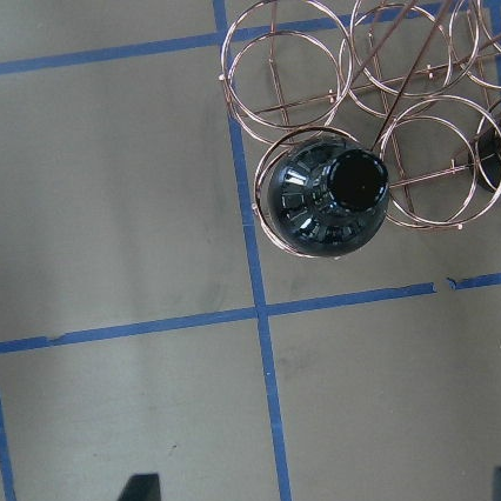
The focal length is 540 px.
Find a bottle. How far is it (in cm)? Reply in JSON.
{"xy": [328, 199], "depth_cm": 22.9}
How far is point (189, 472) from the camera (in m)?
0.49
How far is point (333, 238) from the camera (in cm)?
31.3
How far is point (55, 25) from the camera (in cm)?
46.6
